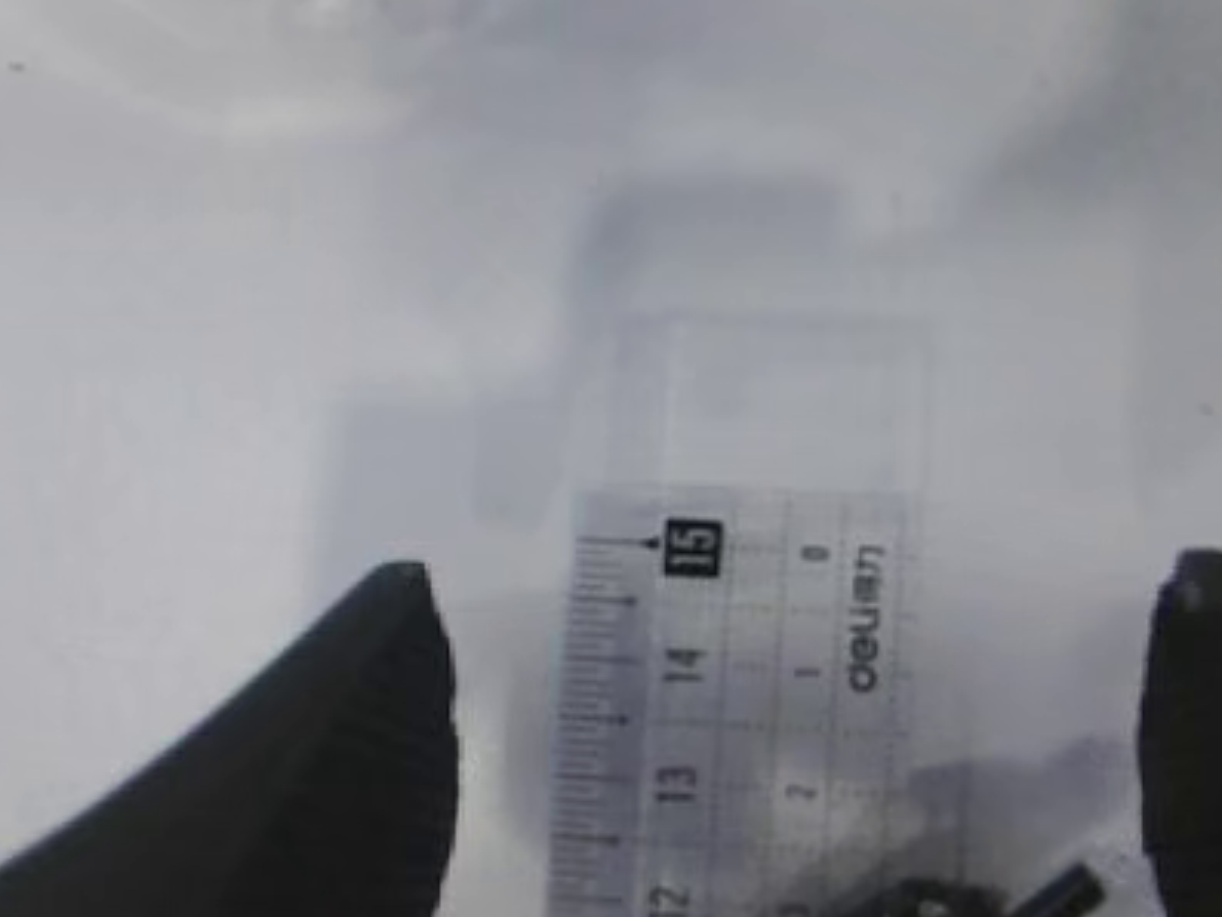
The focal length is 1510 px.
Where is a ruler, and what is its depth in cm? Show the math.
Location: (734, 789)
Edges: (556, 781), (916, 794)
Apparent size = √((916 − 556)² + (794 − 781)²) = 360 px
Physical size ≈ 3.3 cm
Distance = focal length × physical size ÷ apparent size = 1510 × 3.3 ÷ 360 = 13.8 cm
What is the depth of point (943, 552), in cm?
14.2
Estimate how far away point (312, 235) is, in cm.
14.2
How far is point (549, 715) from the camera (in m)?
0.141
